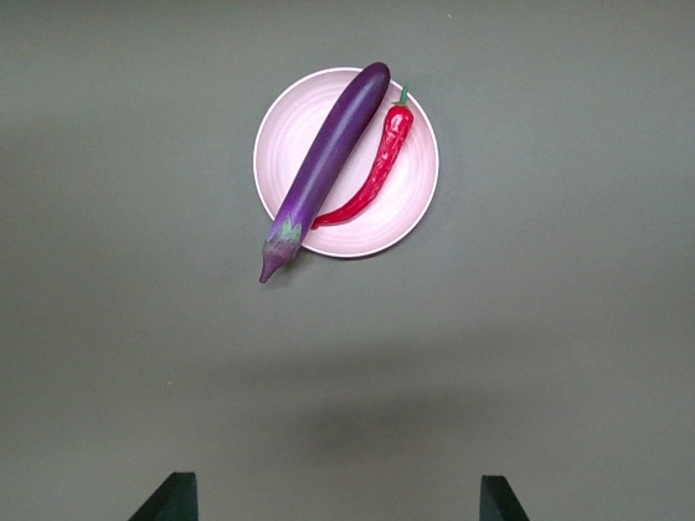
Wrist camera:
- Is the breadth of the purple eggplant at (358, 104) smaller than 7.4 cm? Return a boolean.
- True
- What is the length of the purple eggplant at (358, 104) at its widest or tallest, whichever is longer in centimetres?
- Measured end to end, the purple eggplant at (358, 104) is approximately 24.5 cm.
